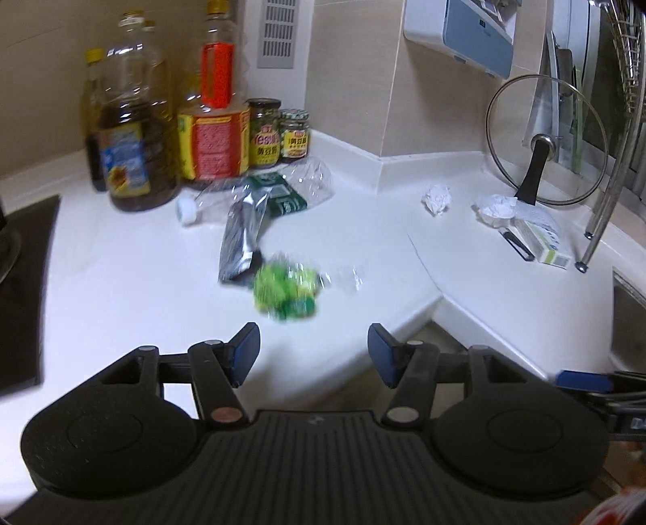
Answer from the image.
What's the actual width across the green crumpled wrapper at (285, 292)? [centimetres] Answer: 5.3 cm.
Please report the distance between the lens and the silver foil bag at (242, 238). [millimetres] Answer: 278 mm.
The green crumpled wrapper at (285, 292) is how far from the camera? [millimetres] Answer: 233 mm.
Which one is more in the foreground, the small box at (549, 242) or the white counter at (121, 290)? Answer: The white counter.
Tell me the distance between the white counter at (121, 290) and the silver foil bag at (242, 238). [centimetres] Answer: 13.6 cm.
